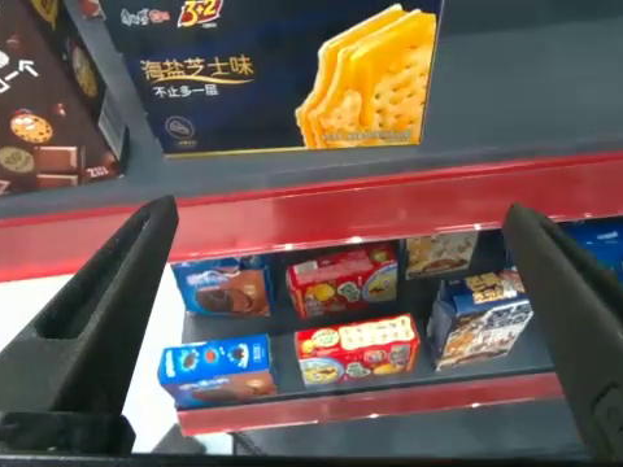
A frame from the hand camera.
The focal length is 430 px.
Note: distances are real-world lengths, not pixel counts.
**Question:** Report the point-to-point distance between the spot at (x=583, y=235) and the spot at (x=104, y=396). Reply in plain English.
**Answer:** The distance is about 53.6 centimetres.

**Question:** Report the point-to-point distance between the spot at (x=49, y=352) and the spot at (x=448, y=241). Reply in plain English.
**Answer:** The distance is about 51.7 centimetres.

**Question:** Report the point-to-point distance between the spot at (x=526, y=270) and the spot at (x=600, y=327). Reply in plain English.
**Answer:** The distance is about 3.2 centimetres.

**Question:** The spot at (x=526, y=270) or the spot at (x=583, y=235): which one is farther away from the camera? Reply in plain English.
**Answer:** The spot at (x=583, y=235) sits farther back.

